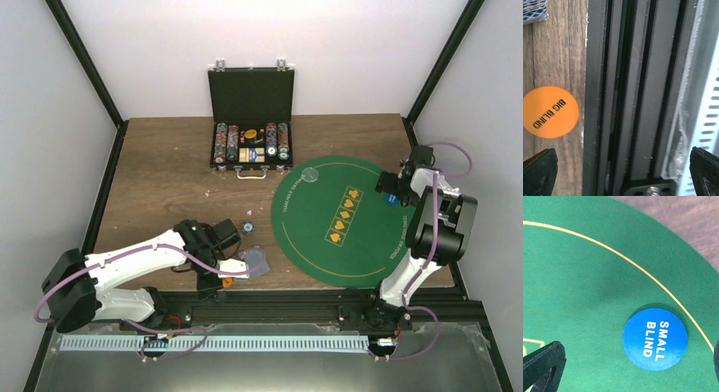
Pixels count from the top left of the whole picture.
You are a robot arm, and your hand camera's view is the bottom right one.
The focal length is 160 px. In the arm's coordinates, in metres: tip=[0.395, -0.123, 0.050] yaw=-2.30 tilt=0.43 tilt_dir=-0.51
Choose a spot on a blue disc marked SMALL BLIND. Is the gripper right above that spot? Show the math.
Blue disc marked SMALL BLIND: pixel (655, 337)
Going straight down, the gripper lands at: (642, 338)
Offset right in the image ≈ 0.010 m
Offset up in the image ≈ 0.001 m
Image right, in the arm's axes = (cos(yaw), sin(yaw)) = (cos(-2.30), sin(-2.30)) = (-0.666, -0.746)
Image up, in the arm's axes = (-sin(yaw), cos(yaw)) = (0.746, -0.666)
Move = offset right × image right + offset up × image up = 0.010 × (-0.666, -0.746) + 0.001 × (0.746, -0.666) = (-0.006, -0.008) m
Goal = tip + move = (0.395, -0.123) + (-0.006, -0.008) = (0.389, -0.131) m
Distance to move = √((-0.006)² + (-0.008)²) = 0.010 m
Lined up (within 0.02 m)? 0.010 < 0.02, so yes
